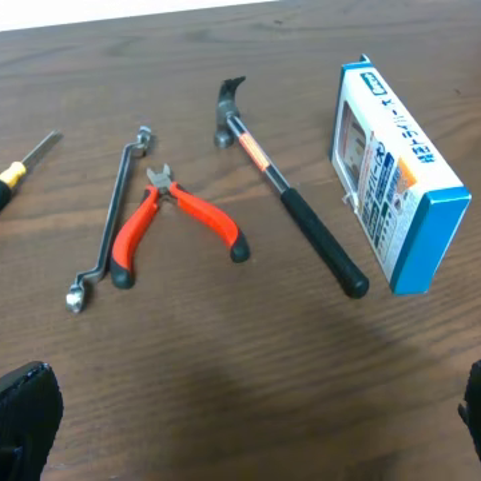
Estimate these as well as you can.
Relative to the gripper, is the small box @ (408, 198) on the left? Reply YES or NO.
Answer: NO
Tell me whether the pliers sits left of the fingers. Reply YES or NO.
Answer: YES
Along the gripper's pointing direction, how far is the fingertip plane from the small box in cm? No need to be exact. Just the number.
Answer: 13
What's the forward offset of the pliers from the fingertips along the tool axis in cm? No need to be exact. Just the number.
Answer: 22
